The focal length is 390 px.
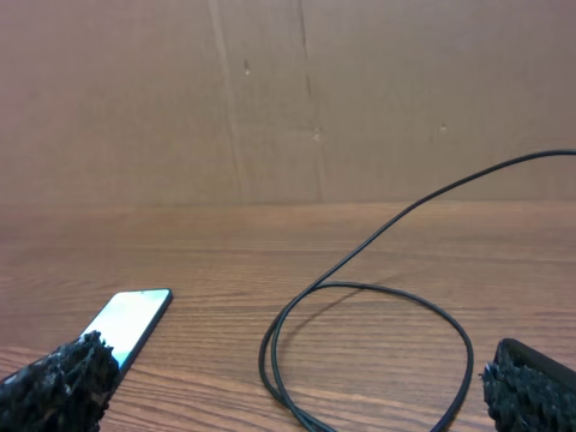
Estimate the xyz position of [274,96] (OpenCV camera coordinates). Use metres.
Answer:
(-0.021, -0.190, 0.620)

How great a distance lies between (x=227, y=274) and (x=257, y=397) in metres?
0.205

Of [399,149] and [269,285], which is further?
[399,149]

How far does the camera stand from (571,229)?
468mm

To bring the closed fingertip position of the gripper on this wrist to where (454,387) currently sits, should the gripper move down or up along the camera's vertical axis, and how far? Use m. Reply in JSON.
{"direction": "down", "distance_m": 0.099}

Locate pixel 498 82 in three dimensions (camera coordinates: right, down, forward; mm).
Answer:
(286, -181, 511)

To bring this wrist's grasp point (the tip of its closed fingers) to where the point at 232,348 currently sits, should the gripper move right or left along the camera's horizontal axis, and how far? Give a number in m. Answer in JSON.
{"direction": "left", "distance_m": 0.057}

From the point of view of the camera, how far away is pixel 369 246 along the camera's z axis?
508 millimetres

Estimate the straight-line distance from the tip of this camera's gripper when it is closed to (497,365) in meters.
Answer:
0.047

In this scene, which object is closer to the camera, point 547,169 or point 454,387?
point 454,387

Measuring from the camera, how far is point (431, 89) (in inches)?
21.36

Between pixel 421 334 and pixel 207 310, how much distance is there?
230 millimetres

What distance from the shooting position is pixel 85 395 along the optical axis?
85 mm

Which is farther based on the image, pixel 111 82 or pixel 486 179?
pixel 111 82

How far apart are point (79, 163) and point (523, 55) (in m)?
0.801

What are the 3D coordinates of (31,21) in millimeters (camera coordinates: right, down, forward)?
(-456, -348, 707)

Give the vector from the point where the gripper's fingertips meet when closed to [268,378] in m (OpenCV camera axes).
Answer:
(-0.021, 0.105, 0.240)

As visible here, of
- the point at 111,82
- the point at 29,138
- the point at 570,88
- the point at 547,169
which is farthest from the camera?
the point at 29,138

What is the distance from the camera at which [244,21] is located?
0.587 meters

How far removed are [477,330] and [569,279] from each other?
13.2 cm

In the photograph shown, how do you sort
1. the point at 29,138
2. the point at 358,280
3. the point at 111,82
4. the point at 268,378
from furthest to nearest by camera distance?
the point at 29,138 > the point at 111,82 > the point at 358,280 > the point at 268,378

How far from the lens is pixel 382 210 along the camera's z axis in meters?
0.601

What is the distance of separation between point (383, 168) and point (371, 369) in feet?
1.179

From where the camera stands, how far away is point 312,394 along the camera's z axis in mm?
313

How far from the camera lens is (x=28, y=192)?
88.7cm

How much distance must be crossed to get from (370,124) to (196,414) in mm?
453

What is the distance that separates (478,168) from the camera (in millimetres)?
565
